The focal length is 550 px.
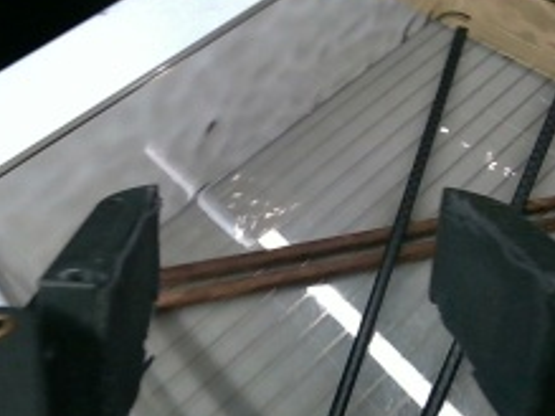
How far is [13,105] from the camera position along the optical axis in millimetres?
293

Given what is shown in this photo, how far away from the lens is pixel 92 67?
0.305 meters

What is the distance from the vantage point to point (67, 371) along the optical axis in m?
0.070

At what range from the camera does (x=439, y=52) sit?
288mm

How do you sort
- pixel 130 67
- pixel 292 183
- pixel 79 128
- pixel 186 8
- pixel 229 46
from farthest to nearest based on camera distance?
1. pixel 186 8
2. pixel 130 67
3. pixel 292 183
4. pixel 229 46
5. pixel 79 128

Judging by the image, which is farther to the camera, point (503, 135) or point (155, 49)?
point (155, 49)

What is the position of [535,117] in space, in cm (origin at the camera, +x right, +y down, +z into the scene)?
(11.8, -4.1, 25.8)

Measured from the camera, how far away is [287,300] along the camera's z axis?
21.7 centimetres

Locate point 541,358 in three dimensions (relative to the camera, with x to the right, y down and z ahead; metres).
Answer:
(0.035, 0.020, 0.076)

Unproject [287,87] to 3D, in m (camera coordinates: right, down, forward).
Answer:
(0.004, -0.054, 0.248)

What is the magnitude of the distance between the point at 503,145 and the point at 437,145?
0.028 metres

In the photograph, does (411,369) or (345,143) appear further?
(345,143)

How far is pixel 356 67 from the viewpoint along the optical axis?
27.8 cm

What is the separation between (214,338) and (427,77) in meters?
0.166

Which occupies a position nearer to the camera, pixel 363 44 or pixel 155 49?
pixel 363 44

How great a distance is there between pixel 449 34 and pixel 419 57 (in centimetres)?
2.4

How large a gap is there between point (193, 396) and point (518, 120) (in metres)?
0.187

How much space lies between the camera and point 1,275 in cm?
15.9

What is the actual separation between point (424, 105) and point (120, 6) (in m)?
0.195

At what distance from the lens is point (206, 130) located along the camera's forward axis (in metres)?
0.227

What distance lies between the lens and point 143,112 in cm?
19.7

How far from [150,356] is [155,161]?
7.5 cm

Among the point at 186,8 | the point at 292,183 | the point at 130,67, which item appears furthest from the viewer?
the point at 186,8
